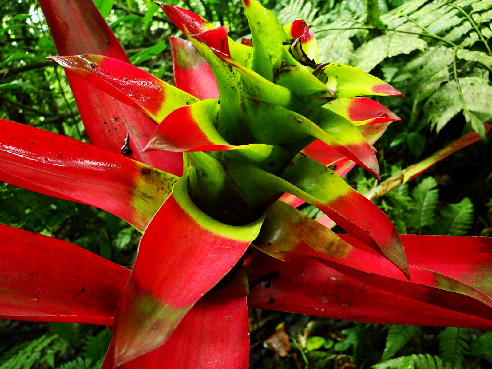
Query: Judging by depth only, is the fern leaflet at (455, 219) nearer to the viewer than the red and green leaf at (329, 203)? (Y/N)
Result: N
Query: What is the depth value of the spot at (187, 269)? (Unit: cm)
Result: 20 cm from the camera.
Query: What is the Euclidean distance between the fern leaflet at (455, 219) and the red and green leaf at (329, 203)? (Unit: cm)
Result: I get 27 cm.
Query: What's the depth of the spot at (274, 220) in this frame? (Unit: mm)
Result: 260 mm from the camera.
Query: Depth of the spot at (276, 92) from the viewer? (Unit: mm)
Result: Looks like 214 mm.
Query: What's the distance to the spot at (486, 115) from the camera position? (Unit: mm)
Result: 351 mm or so.
